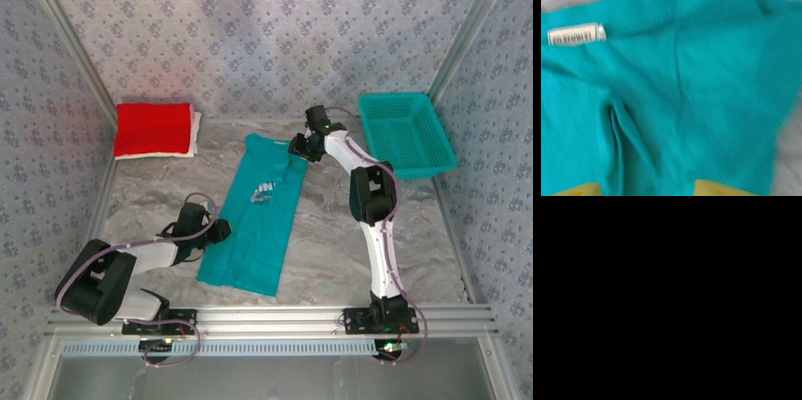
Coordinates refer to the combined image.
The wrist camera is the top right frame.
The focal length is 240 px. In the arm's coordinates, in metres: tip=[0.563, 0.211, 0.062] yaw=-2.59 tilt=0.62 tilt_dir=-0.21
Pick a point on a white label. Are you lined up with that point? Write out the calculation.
White label: at (577, 35)
Spot straight below the gripper: (678, 168)
Gap right in the picture ~ -0.063 m
Gap up in the picture ~ 0.077 m
Picture right, in the arm's axes = (cos(yaw), sin(yaw)) = (cos(-2.59), sin(-2.59)) = (-0.852, -0.524)
Picture up, in the arm's axes = (-sin(yaw), cos(yaw)) = (0.524, -0.852)
Move = gap right * picture right + gap up * picture up = -0.063 * (-0.852, -0.524) + 0.077 * (0.524, -0.852) = (0.094, -0.033) m
Goal = tip + move = (0.563, 0.211) + (0.094, -0.033) = (0.657, 0.178) m
Distance to move = sqrt(0.094**2 + (-0.033)**2) = 0.100 m
Lined up (within 0.02 m)? 0.100 >= 0.02, so no
